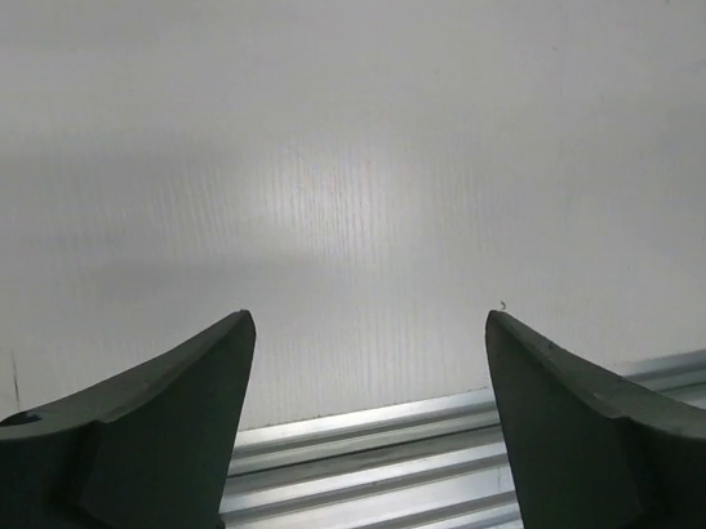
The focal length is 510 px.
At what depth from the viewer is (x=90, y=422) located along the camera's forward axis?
7.2 cm

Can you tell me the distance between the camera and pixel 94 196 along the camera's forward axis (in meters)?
0.272

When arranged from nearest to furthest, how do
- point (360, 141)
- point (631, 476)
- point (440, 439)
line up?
1. point (631, 476)
2. point (360, 141)
3. point (440, 439)

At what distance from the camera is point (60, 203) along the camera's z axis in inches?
10.58

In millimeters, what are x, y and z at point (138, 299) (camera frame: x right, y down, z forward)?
(-118, 20, 283)

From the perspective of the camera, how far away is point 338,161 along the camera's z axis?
0.990 ft

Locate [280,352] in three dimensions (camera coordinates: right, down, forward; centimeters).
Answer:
(-4.3, 5.3, 30.6)

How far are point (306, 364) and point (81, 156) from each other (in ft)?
0.553

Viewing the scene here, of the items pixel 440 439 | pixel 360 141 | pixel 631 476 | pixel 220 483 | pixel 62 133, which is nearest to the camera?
pixel 631 476

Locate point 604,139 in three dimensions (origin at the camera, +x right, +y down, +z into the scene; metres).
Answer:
(0.176, -0.087, 0.345)

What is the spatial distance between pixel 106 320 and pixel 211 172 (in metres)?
0.099

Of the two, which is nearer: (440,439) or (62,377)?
(62,377)

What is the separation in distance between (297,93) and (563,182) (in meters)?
0.187

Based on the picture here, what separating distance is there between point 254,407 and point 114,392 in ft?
0.744

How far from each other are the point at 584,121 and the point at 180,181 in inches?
10.44

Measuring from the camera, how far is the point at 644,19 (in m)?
0.343

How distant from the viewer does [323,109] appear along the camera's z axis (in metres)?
0.296

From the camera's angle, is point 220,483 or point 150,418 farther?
point 220,483

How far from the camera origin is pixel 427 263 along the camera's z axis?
1.059ft

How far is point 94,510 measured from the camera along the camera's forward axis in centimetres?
6.9

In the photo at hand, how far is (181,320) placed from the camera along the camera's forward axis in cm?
29.0

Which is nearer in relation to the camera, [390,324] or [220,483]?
[220,483]

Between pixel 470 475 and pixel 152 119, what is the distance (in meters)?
0.302
